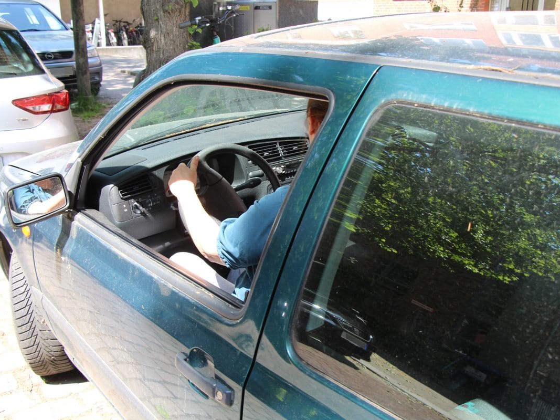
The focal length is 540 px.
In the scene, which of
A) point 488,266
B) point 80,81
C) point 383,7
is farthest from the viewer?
point 383,7

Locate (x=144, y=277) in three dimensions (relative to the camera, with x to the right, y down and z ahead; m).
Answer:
(-0.43, 0.21, 1.70)

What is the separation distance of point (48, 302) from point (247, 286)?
3.88ft

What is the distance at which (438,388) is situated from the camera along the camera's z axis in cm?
106

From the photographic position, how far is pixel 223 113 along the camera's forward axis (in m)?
3.17

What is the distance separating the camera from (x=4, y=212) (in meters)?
2.66

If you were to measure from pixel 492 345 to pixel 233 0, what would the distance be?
459 inches

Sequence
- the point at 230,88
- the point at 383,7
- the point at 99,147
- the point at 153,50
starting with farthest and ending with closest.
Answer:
the point at 383,7 > the point at 153,50 > the point at 230,88 > the point at 99,147

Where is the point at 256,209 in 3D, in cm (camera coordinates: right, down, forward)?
(-7, 0, 158)

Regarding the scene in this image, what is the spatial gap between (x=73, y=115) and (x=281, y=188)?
754cm

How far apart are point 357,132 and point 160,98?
88 cm

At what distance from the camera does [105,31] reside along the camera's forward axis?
1776cm

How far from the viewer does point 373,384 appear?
1.13 metres

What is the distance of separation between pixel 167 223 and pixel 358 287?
1.51m

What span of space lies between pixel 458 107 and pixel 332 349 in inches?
22.9

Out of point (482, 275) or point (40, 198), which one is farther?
point (40, 198)

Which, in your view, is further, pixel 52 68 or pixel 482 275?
pixel 52 68

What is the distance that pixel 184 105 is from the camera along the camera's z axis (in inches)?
109

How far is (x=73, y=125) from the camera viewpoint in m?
4.65

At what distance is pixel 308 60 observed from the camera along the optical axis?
1.35 meters

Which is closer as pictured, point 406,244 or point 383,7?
point 406,244

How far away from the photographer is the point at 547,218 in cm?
96

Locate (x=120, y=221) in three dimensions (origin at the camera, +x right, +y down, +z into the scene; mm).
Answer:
(-681, 48, 2285)
